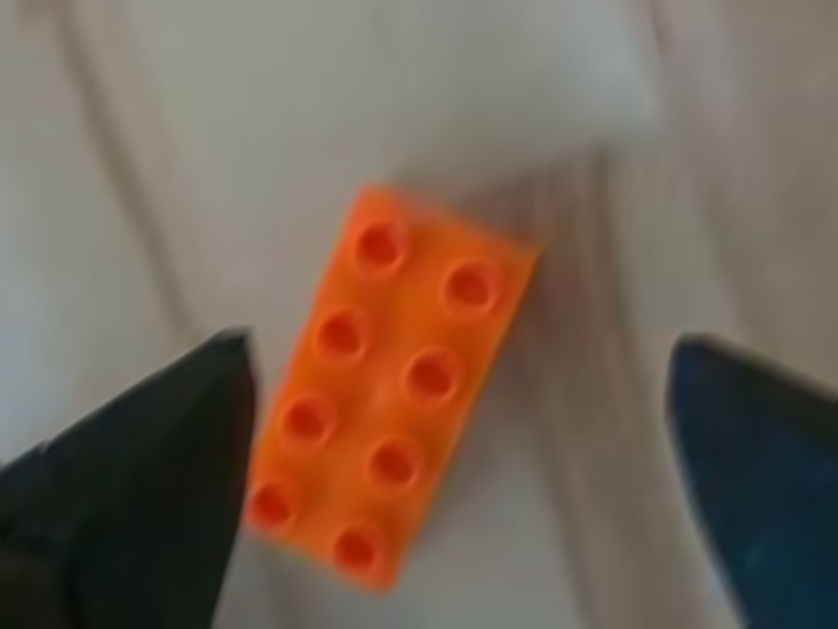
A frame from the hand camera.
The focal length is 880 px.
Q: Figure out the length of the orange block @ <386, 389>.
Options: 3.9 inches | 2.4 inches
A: 2.4 inches
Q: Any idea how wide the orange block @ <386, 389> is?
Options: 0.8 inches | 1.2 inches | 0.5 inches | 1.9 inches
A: 1.2 inches
